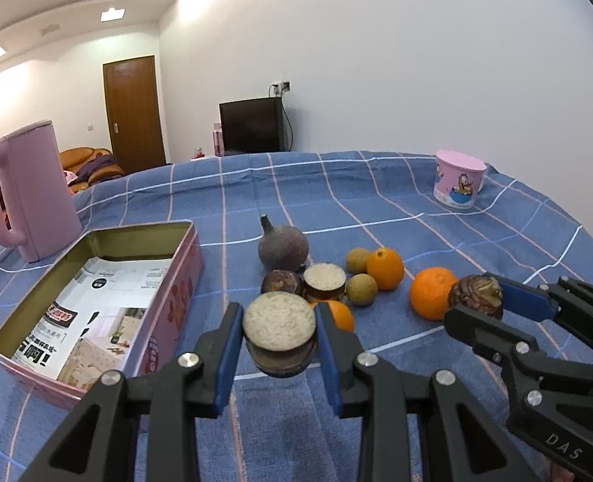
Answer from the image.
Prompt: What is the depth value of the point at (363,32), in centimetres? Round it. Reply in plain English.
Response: The estimated depth of the point at (363,32) from the camera is 100 cm.

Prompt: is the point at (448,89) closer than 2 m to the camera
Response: Yes.

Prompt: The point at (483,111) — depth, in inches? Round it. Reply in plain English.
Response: The depth of the point at (483,111) is 30 in.

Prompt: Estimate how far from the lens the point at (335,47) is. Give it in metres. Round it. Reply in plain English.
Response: The distance from the camera to the point at (335,47) is 1.17 m.

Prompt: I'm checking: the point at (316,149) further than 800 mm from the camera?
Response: Yes.

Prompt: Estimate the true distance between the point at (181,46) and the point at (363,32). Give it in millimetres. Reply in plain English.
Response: Measured in 3D, the distance from the point at (181,46) to the point at (363,32) is 2680 mm.

